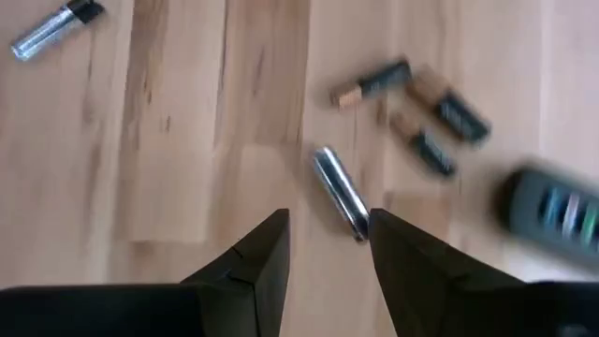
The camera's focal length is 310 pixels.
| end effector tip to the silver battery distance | 4 centimeters |
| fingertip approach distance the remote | 4 centimeters |
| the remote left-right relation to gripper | right |
